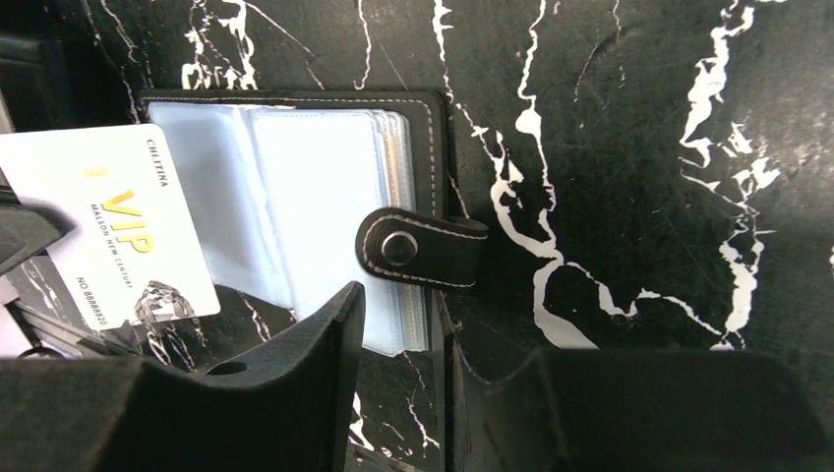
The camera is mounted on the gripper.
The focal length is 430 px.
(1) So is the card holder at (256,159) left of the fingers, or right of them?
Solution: Left.
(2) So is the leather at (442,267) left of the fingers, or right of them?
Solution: Right.
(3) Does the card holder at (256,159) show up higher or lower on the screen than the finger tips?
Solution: Higher.
